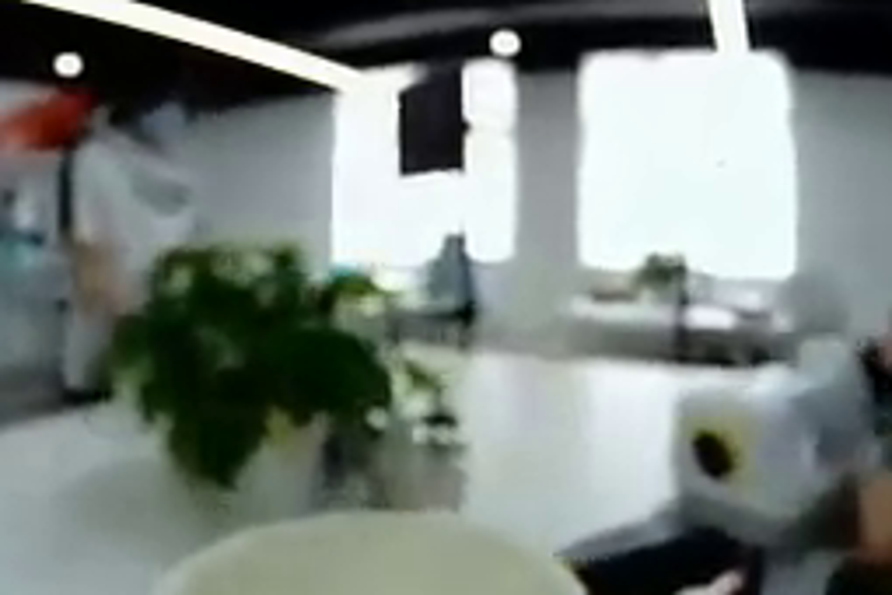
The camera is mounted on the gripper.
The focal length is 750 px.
The true width of the potted plant at pixel (253, 365) is 29.5 centimeters.
The distance from the camera to the potted plant at pixel (253, 365) is 74.5 centimeters.
